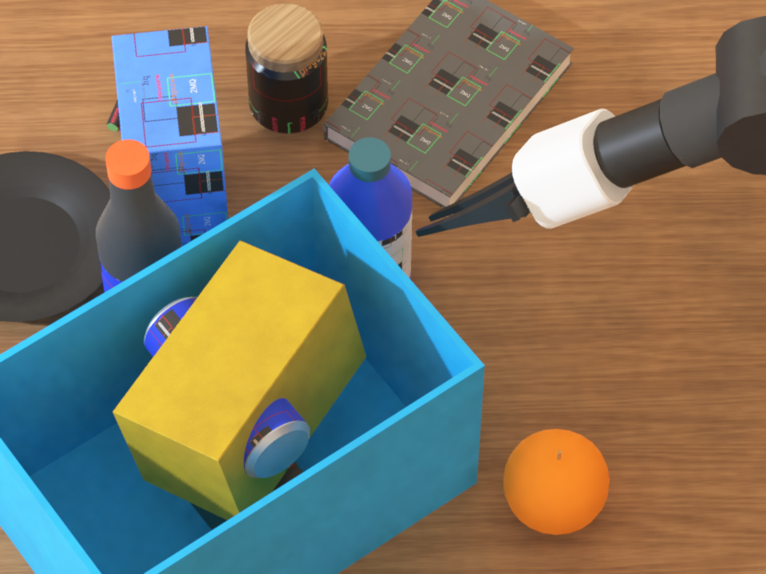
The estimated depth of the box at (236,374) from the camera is 1.8 m.
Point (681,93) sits 1.8 m from the camera.
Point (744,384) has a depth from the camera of 2.0 m.
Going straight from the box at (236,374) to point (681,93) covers 0.4 m.
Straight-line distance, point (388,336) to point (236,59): 0.3 m.
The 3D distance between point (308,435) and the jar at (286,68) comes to 0.4 m.
